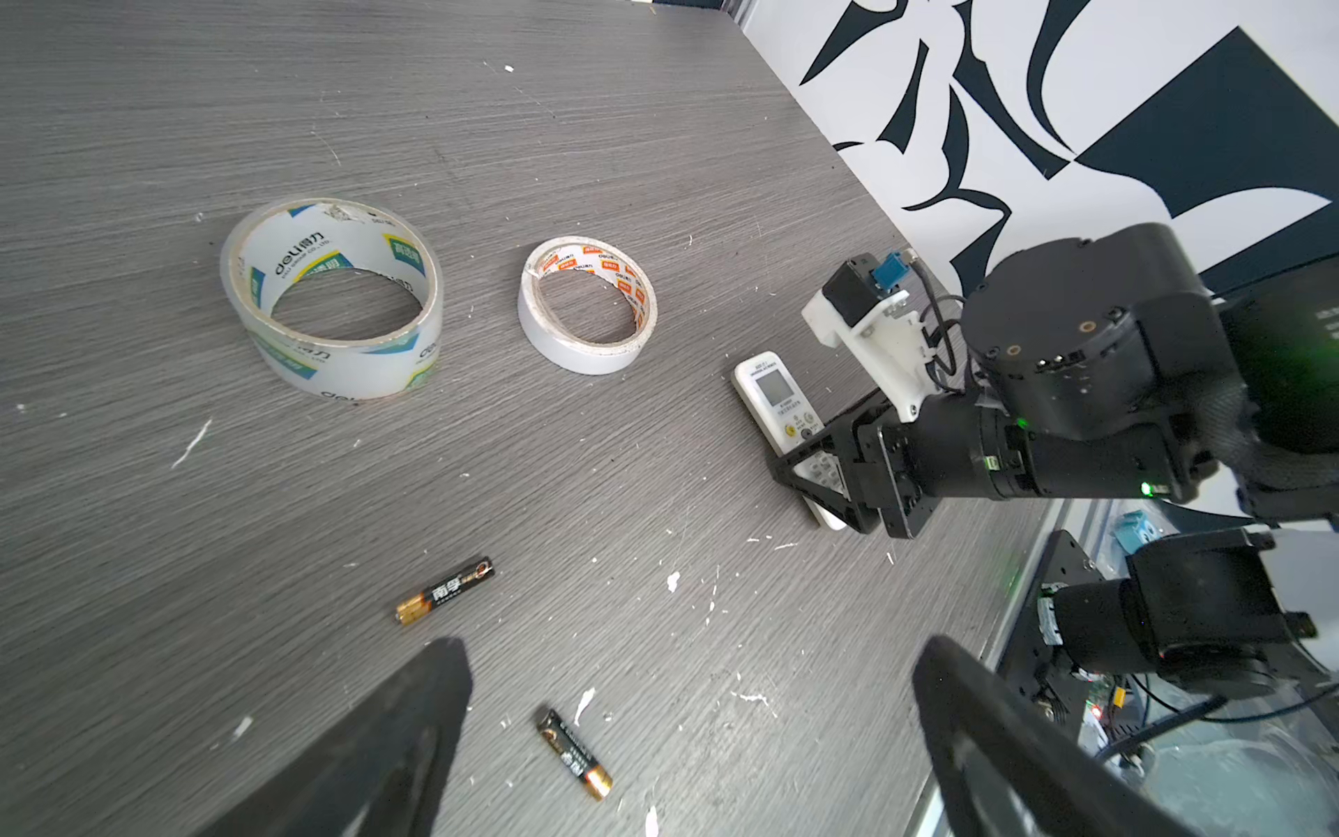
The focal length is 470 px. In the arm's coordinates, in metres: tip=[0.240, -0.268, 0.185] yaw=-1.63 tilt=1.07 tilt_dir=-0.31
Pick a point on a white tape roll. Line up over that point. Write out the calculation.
White tape roll: at (304, 236)
Going straight down, the gripper lands at: (534, 695)
Error right in the picture ≈ -0.154 m
Error up in the picture ≈ 0.191 m
Picture right, in the arm's axes = (cos(yaw), sin(yaw)) = (cos(-1.63), sin(-1.63)) = (-0.059, -0.998)
Picture up, in the arm's axes = (-sin(yaw), cos(yaw)) = (0.998, -0.059)
Move = error right × picture right + error up × picture up = -0.154 × (-0.059, -0.998) + 0.191 × (0.998, -0.059) = (0.200, 0.142) m
New position = tip + move = (0.240, -0.268) + (0.200, 0.142) = (0.440, -0.126) m
Distance to move = √(0.200² + 0.142²) = 0.245 m
Lined up before moving (within 0.02 m)? 0.245 ≥ 0.02, so no
